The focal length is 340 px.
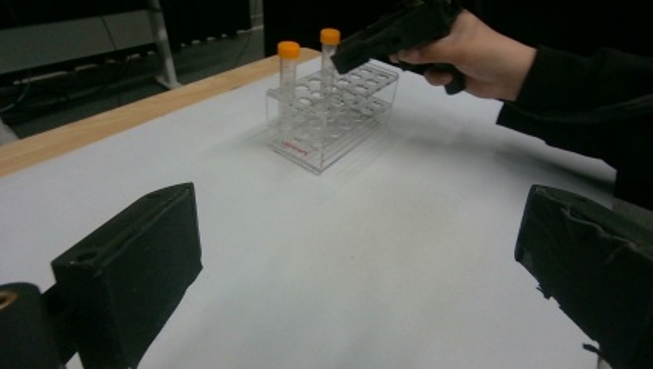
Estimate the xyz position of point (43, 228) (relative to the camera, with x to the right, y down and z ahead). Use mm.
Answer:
(-241, 37, 283)

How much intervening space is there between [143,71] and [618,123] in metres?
2.182

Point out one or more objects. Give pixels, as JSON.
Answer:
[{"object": "clear tube rack", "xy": [331, 116]}]

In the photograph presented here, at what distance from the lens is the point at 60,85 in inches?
68.16

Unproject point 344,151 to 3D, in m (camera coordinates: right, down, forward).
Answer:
(0.021, -0.041, 0.404)

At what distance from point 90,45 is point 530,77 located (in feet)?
5.824

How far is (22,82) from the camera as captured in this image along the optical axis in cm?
166.2

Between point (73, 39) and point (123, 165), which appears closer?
point (123, 165)

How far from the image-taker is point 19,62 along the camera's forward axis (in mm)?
1331

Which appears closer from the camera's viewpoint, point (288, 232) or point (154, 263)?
point (154, 263)

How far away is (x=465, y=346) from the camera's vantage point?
0.235m

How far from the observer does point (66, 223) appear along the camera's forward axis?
0.946 ft

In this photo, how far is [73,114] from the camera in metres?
1.537

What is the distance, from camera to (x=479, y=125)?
1.589 ft

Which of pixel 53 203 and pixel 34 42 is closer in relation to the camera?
pixel 53 203

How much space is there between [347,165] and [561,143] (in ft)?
0.800

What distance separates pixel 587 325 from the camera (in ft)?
0.229

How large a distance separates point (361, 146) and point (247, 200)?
0.532ft
